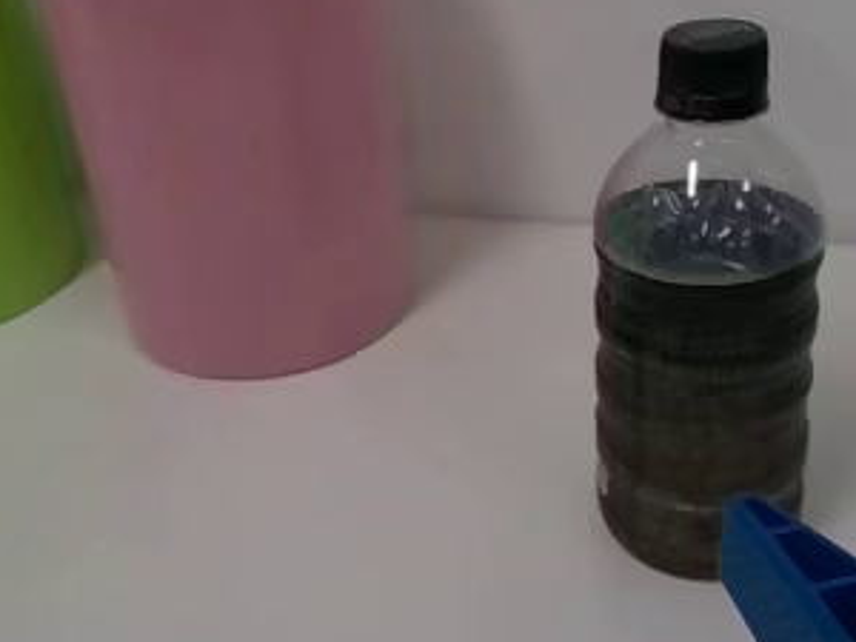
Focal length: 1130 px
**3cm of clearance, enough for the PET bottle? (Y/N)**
N.

